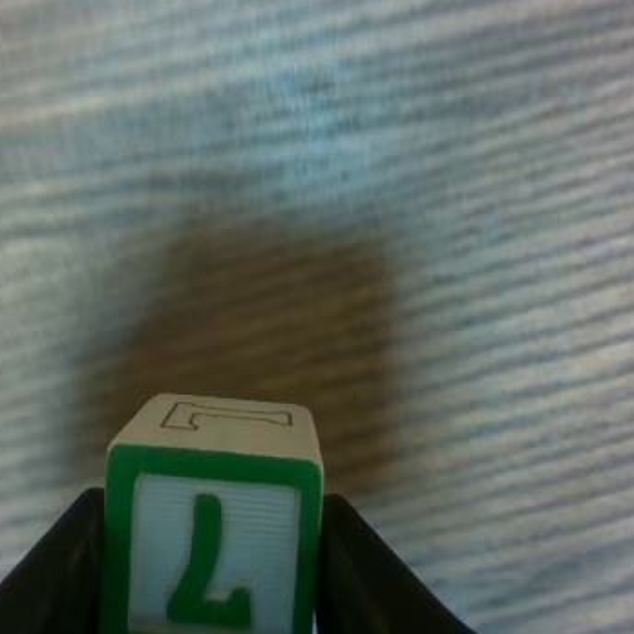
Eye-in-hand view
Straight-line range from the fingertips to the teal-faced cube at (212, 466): 2.5 centimeters.
